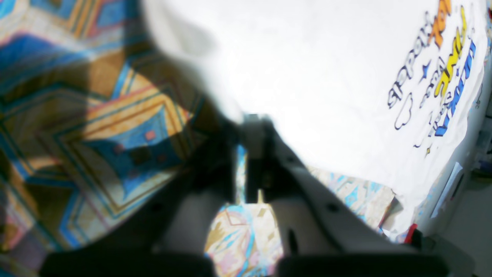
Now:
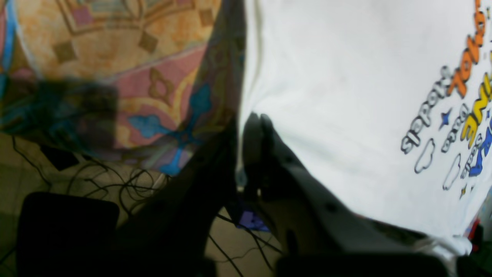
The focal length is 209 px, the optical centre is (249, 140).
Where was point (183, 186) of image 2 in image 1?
on the gripper
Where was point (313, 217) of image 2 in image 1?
on the gripper
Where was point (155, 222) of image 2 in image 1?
on the gripper
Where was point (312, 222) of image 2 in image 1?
on the gripper
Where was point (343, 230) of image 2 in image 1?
on the gripper
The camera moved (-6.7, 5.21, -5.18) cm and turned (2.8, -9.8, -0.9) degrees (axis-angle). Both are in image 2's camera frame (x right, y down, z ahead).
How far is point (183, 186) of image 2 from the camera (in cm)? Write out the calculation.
Same point in image 1: it moves with the camera, so can't triangulate
Depth ≈ 7.2 cm
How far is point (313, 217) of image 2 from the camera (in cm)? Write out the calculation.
Same point in image 1: it moves with the camera, so can't triangulate
Depth ≈ 6.2 cm
